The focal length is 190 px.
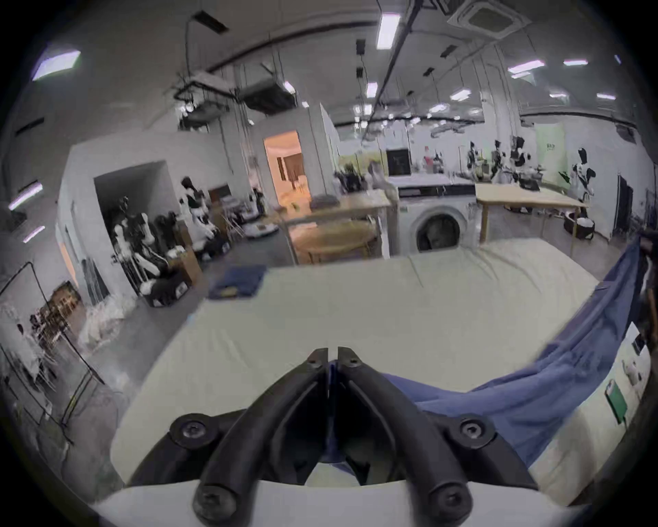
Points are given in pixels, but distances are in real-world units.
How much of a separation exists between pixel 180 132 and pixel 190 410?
224.92 inches

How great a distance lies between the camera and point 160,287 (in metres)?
1.786

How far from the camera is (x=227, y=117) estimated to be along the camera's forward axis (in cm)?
410.9

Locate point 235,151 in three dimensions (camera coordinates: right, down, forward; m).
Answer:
(-2.727, -3.275, 4.648)

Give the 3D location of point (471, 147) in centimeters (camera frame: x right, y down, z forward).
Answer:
(435.0, -357.9, 420.5)

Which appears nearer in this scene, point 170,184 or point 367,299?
point 367,299

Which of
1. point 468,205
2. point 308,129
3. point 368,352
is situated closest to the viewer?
point 368,352

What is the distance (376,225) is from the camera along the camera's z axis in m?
1.589

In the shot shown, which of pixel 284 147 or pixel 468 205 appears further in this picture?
pixel 284 147

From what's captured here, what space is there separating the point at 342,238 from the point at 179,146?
15.951ft

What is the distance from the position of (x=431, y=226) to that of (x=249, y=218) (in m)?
3.188

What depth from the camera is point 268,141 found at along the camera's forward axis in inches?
201.22

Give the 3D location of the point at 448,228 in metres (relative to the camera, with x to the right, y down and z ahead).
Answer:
(0.845, -0.251, 1.207)

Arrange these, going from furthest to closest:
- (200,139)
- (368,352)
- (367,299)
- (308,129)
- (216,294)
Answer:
(308,129)
(200,139)
(216,294)
(367,299)
(368,352)

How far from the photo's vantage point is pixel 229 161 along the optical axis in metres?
4.762

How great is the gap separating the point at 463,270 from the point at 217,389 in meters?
0.961

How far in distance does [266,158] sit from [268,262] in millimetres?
4449

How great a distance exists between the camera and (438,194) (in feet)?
3.478

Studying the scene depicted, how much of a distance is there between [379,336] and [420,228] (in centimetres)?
95.0

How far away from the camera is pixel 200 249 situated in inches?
115.12

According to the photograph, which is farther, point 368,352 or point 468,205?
point 468,205

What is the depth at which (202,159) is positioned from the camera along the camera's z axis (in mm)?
3993

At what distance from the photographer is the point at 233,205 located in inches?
157.09
